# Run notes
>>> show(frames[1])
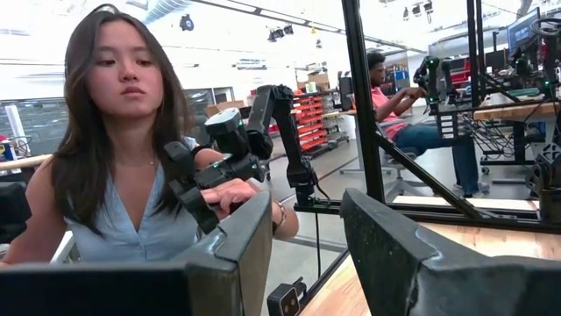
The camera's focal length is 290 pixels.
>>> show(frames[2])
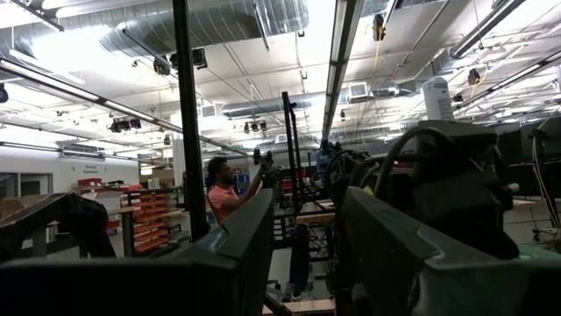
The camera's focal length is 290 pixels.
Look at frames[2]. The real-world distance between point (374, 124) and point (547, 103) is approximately 311cm.
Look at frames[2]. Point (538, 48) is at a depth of 434cm.
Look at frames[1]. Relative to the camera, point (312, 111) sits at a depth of 518cm.
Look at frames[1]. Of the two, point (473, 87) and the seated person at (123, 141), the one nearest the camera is the seated person at (123, 141).
